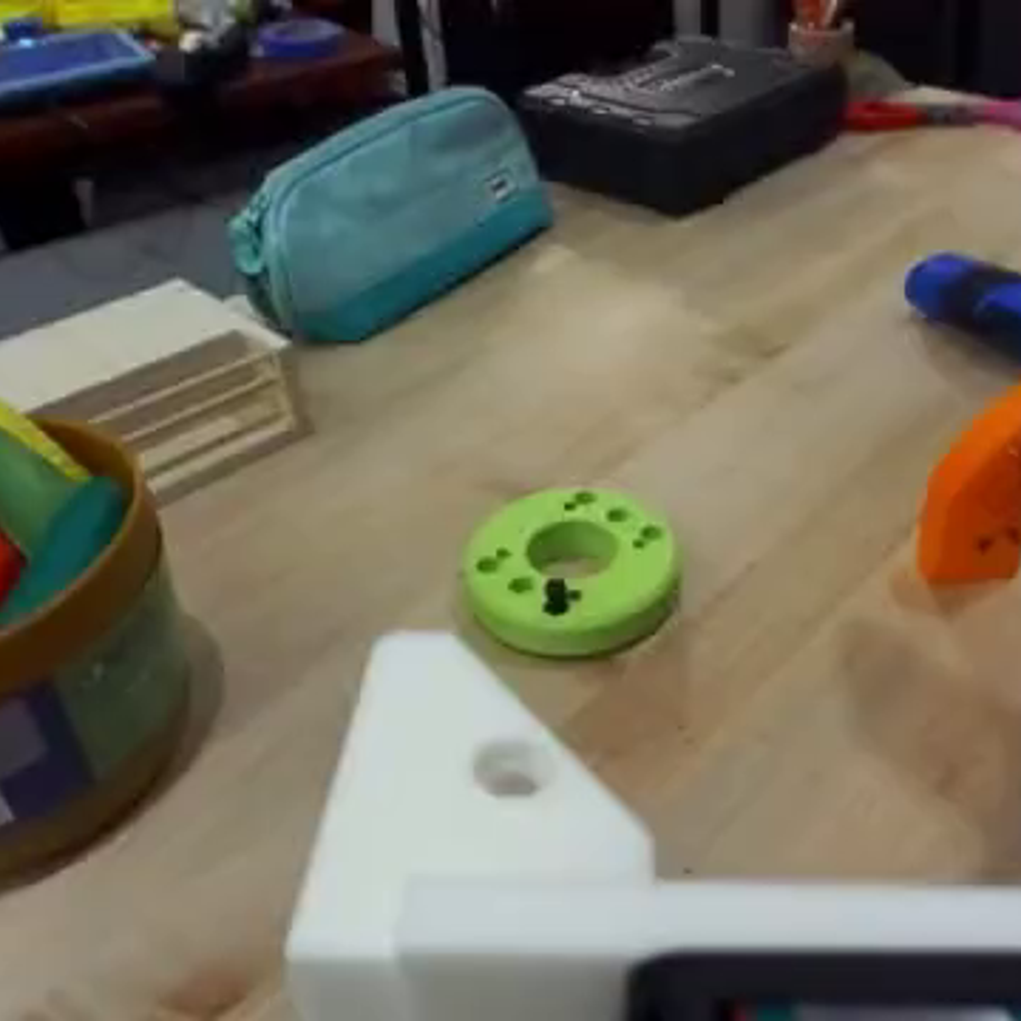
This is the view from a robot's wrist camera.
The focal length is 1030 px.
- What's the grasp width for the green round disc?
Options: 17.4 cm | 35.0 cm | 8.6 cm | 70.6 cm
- 8.6 cm
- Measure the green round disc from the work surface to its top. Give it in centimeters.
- 2.5 cm.
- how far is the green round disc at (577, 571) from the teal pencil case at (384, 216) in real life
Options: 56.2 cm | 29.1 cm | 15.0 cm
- 29.1 cm
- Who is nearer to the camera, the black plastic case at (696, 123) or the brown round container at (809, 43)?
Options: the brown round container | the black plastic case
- the black plastic case
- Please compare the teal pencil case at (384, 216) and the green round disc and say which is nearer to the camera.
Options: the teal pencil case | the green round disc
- the green round disc
